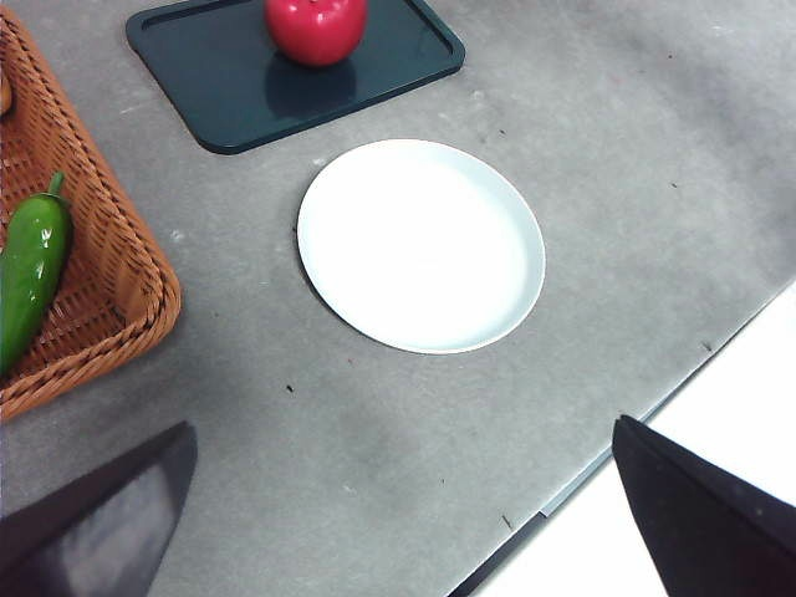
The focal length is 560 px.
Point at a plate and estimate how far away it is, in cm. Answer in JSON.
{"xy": [422, 244], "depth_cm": 43.0}
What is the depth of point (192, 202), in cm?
41.0
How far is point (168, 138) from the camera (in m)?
0.432
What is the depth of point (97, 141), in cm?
41.7
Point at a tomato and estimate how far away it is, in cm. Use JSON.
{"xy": [317, 27], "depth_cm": 45.0}
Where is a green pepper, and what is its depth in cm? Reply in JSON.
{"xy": [31, 266], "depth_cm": 32.5}
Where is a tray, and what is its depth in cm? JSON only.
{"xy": [225, 87], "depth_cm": 46.2}
